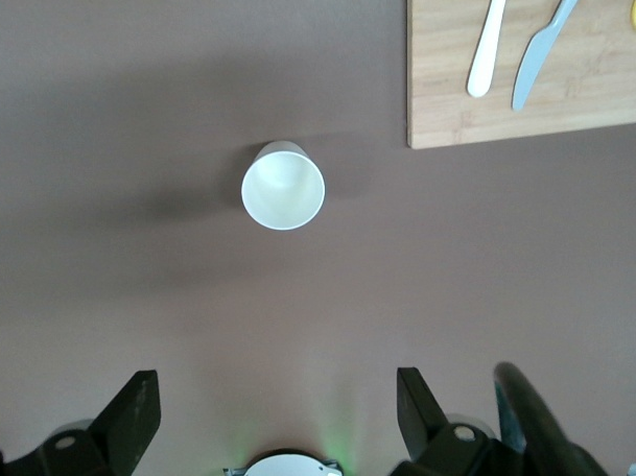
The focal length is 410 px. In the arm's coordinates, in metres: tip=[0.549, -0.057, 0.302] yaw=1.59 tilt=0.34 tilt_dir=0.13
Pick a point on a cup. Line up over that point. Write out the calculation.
Cup: pixel (284, 184)
Where the gripper would land: (279, 161)
Offset right in the image ≈ 0.005 m
Offset up in the image ≈ -0.023 m
Image right, in the arm's axes = (cos(yaw), sin(yaw)) = (cos(1.59), sin(1.59)) = (-0.019, 1.000)
Image up, in the arm's axes = (-sin(yaw), cos(yaw)) = (-1.000, -0.019)
Move = offset right * image right + offset up * image up = 0.005 * (-0.019, 1.000) + (-0.023) * (-1.000, -0.019) = (0.023, 0.005) m
Target = tip + move = (0.549, -0.057) + (0.023, 0.005) = (0.572, -0.052) m
Distance to move = sqrt(0.023^2 + 0.005^2) = 0.024 m
Lined up to begin with (within 0.02 m)? 0.024 >= 0.02, so no
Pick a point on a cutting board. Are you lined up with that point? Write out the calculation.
Cutting board: pixel (584, 89)
Where the gripper would land: (279, 161)
Offset right in the image ≈ 0.316 m
Offset up in the image ≈ 0.071 m
Image right, in the arm's axes = (cos(yaw), sin(yaw)) = (cos(1.59), sin(1.59)) = (-0.019, 1.000)
Image up, in the arm's axes = (-sin(yaw), cos(yaw)) = (-1.000, -0.019)
Move = offset right * image right + offset up * image up = 0.316 * (-0.019, 1.000) + 0.071 * (-1.000, -0.019) = (-0.077, 0.315) m
Target = tip + move = (0.549, -0.057) + (-0.077, 0.315) = (0.472, 0.258) m
Distance to move = sqrt((-0.077)^2 + 0.315^2) = 0.324 m
Lined up (within 0.02 m)? 0.324 >= 0.02, so no
